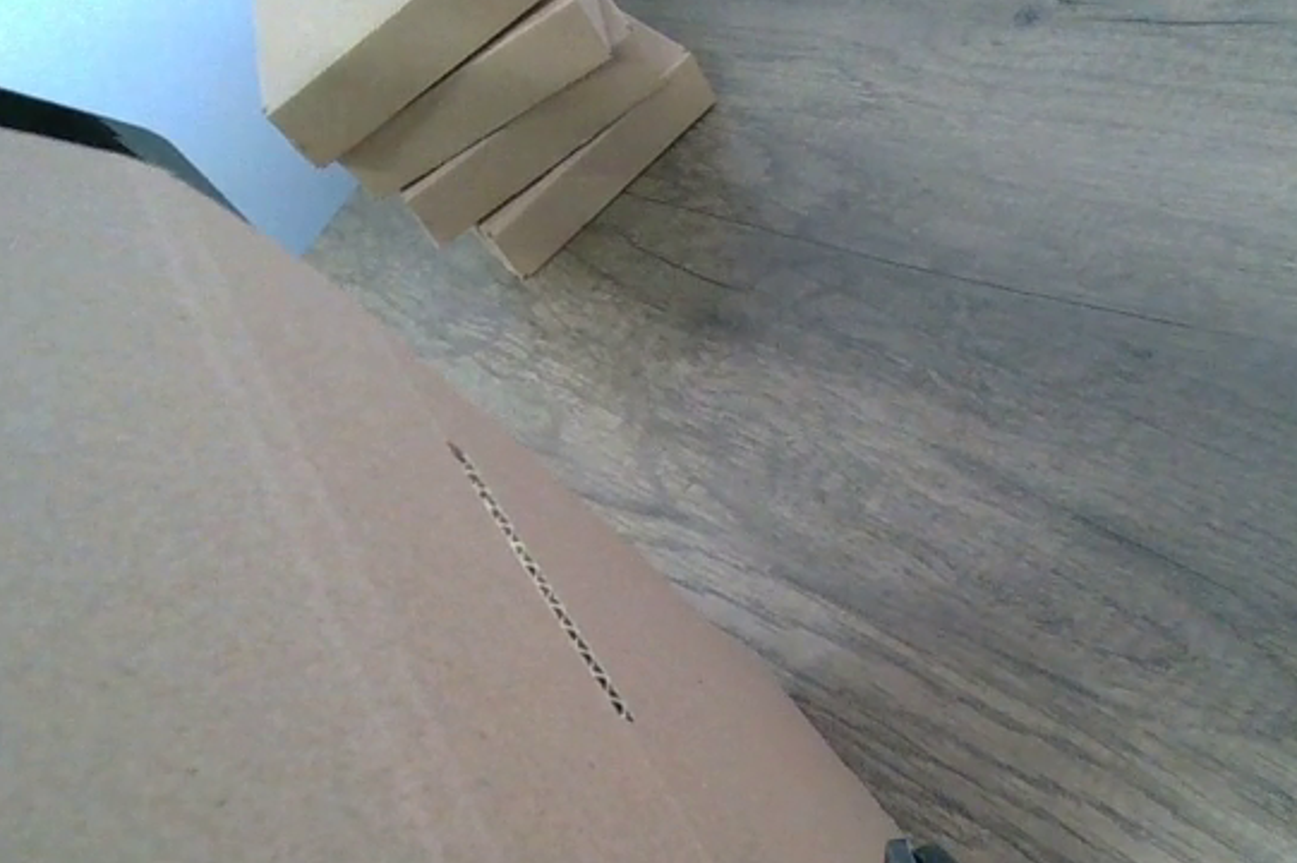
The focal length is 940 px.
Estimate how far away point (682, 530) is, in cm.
36.6
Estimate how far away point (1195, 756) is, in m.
0.256
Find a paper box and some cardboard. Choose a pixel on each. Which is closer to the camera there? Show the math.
Paper box: at (492, 171), depth ≈ 43.9 cm
Cardboard: at (396, 823), depth ≈ 6.2 cm
Compare the depths: 6.2 < 43.9
Answer: cardboard
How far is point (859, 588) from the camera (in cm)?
32.3
